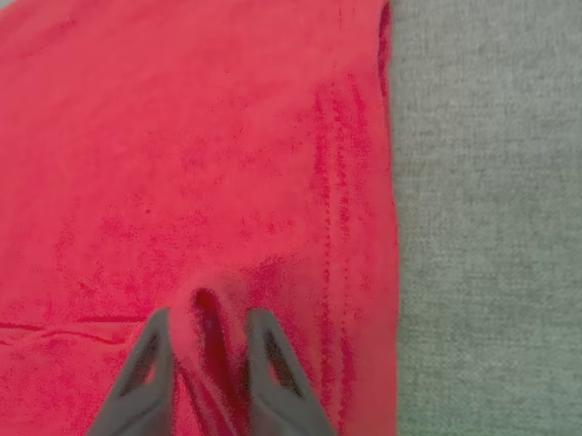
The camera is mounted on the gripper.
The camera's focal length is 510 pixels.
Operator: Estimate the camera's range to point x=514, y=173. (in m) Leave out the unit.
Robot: 0.142
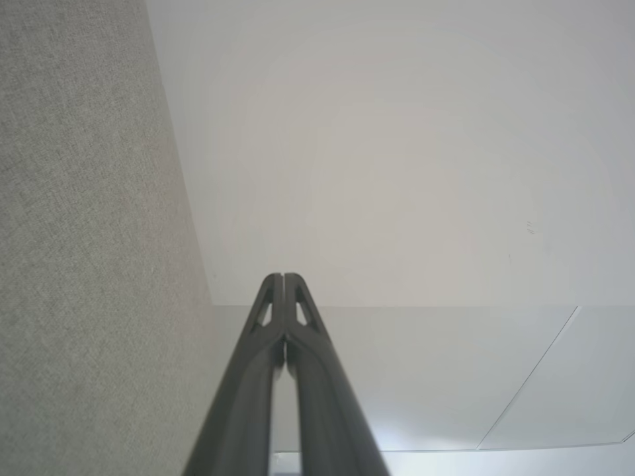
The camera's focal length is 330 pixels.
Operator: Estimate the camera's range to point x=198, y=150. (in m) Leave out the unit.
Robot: 0.567
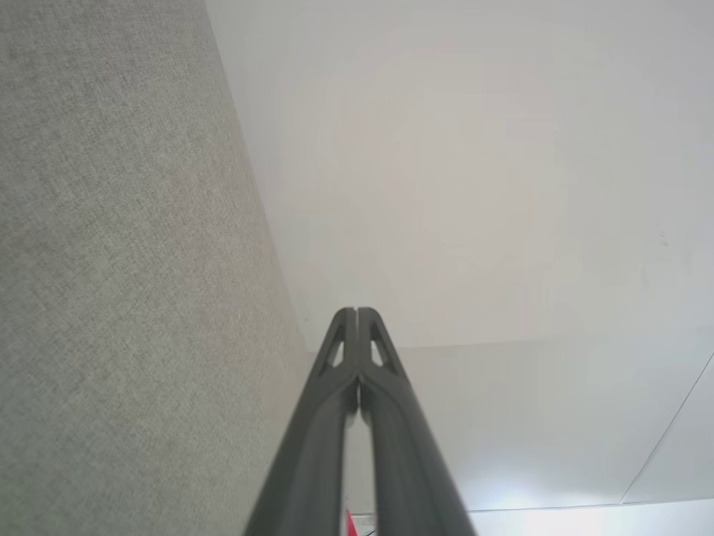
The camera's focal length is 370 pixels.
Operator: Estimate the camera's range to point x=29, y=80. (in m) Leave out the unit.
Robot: 0.137
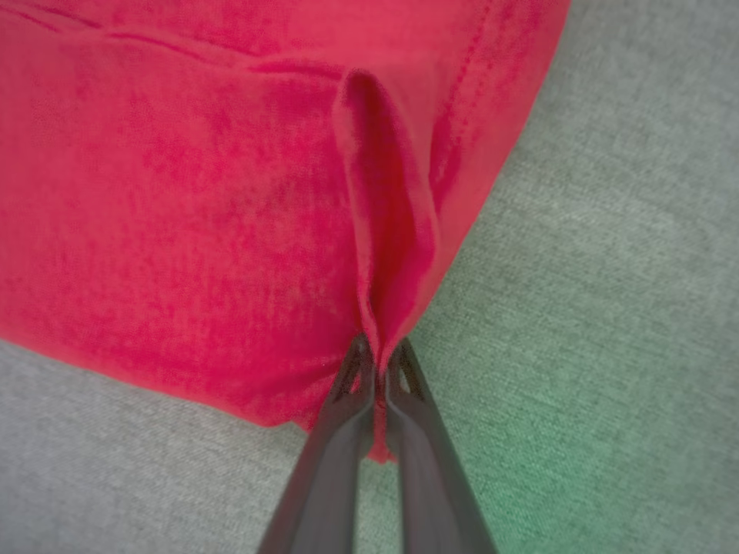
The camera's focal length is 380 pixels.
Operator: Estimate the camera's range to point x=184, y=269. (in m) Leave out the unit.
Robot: 0.093
